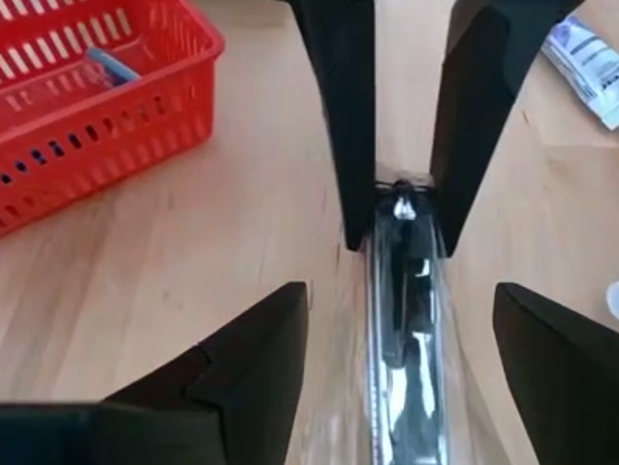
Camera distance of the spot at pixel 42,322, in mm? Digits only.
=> 210
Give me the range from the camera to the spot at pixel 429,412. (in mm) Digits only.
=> 107
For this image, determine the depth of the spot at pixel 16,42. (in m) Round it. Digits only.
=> 0.27
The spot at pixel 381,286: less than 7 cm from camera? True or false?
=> false
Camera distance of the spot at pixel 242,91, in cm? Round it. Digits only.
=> 27
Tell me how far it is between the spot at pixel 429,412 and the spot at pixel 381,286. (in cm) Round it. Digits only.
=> 3
